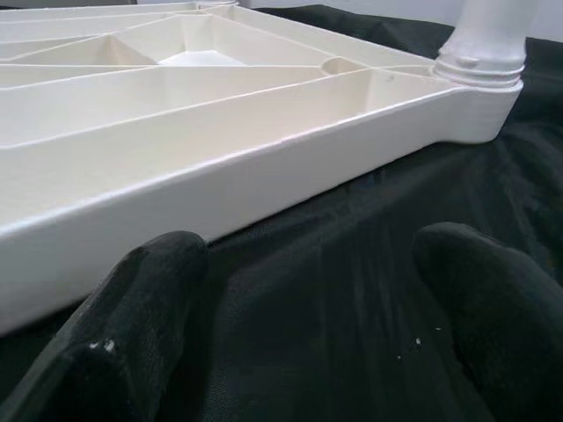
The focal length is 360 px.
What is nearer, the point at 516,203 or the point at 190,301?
the point at 190,301

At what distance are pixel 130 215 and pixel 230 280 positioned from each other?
1.61 inches

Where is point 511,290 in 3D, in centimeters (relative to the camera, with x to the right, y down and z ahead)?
(4.3, 1.6, 6.6)

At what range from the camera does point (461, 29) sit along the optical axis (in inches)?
8.43

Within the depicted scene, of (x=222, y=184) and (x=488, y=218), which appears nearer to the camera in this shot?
(x=222, y=184)

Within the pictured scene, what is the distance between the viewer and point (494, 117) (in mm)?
219

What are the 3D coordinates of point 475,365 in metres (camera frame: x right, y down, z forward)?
(0.041, 0.034, 0.075)

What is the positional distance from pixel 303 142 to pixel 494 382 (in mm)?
93

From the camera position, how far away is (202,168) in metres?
0.109

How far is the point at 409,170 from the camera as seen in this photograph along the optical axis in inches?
7.90

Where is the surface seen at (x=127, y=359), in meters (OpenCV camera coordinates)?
(-0.025, 0.025, 0.058)

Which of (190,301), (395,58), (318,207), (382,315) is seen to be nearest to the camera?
(190,301)

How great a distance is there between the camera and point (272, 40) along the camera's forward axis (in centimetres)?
28.9

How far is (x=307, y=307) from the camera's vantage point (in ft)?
0.381

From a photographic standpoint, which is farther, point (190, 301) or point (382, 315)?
point (382, 315)

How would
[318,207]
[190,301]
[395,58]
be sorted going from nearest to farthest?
[190,301], [318,207], [395,58]

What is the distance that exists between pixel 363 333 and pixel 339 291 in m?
0.017

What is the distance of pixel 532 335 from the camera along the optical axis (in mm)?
61

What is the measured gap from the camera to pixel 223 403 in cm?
8.8

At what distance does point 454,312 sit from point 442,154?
0.158 metres

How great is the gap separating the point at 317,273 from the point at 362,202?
0.176ft

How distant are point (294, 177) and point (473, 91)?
0.139 m

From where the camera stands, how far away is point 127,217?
0.325 feet
